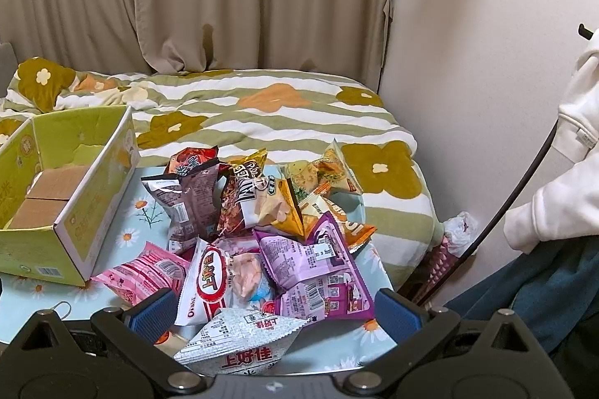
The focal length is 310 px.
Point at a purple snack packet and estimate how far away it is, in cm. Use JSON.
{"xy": [320, 279], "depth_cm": 32.5}
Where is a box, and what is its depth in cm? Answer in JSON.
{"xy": [100, 157], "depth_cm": 38.5}
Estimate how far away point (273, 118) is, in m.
1.059
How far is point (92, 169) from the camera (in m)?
0.365
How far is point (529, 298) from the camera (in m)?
0.278
